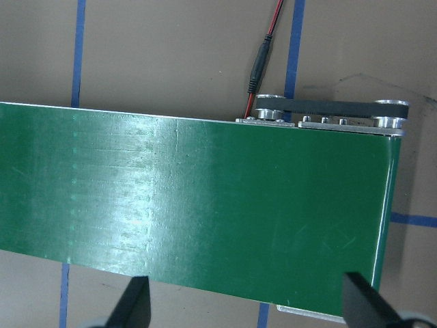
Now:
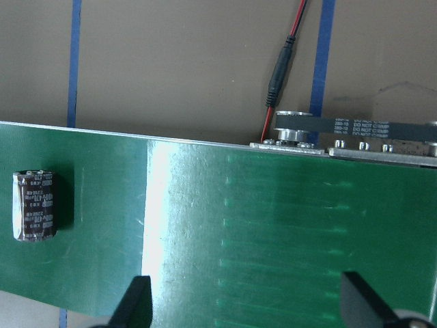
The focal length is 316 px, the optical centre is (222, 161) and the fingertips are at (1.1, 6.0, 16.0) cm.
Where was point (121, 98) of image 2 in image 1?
[121, 83]
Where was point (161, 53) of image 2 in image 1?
[158, 47]
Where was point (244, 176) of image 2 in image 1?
[231, 145]
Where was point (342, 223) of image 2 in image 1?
[307, 179]
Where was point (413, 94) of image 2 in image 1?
[366, 83]
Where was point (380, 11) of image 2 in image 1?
[340, 16]
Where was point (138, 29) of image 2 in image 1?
[138, 26]
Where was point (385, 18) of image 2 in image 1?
[344, 22]
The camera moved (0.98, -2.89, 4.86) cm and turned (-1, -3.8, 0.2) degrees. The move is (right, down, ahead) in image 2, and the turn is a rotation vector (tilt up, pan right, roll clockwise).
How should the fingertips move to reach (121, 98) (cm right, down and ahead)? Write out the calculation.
In image 1: (121, 83)
Lens distortion: small
Without the rotation = (121, 83) rotated by (1, 3.8, -0.2) degrees = (143, 79)
Shift in x = 143 - 121 = 22 px
Pixels from centre = 143 - 222 = -79 px
Depth = (focal length * move right - pixels from centre * move ahead) / shift = (316 * 0.98 - (-79) * 4.86) / 22 = (309.68 - (-383.94)) / 22 = 693.62 / 22 = 31.5 cm
Right of the camera = (x - centre x) * depth / focal length = (121 - 222) * 31.5 / 316 = -10.1 cm
Down from the camera = (y - centre y) * depth / focal length = (98 - 161) * 31.5 / 316 = -6.3 cm
From the fingertips = (right, down, depth) - fingertips = (-10.1, -6.3, 31.5) - (1.1, 6.0, 16.0) = (-11.2, -12.3, 15.5) cm
Between the fingers? no
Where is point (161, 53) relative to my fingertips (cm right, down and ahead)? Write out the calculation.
In image 1: (158, 47)
Lens distortion: small
Without the rotation = (158, 47) rotated by (1, 3.8, -0.2) degrees = (179, 42)
Shift in x = 179 - 161 = 18 px
Pixels from centre = 179 - 222 = -43 px
Depth = (focal length * move right - pixels from centre * move ahead) / shift = (316 * 0.98 - (-43) * 4.86) / 18 = (309.68 - (-208.98)) / 18 = 518.66 / 18 = 28.8 cm
Right of the camera = (x - centre x) * depth / focal length = (161 - 222) * 28.8 / 316 = -5.6 cm
Down from the camera = (y - centre y) * depth / focal length = (53 - 161) * 28.8 / 316 = -9.8 cm
From the fingertips = (right, down, depth) - fingertips = (-5.6, -9.8, 28.8) - (1.1, 6.0, 16.0) = (-6.7, -15.8, 12.8) cm
Between the fingers? no
